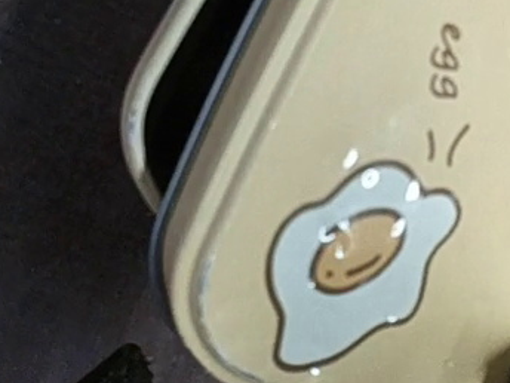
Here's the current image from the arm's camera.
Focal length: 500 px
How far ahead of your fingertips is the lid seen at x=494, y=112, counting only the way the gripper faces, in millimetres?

10

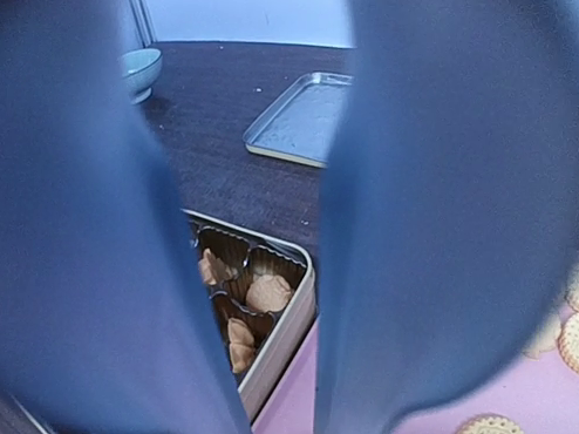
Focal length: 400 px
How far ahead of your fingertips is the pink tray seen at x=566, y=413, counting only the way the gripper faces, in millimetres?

60

